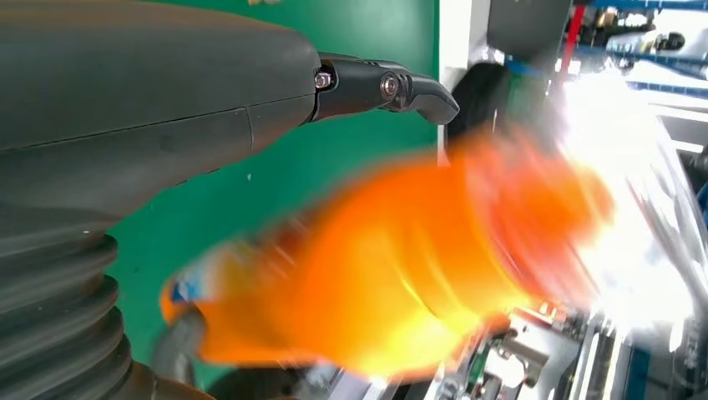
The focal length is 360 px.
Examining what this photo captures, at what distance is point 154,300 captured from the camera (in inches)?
14.83

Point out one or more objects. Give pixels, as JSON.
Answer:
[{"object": "bottle", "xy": [418, 267]}]
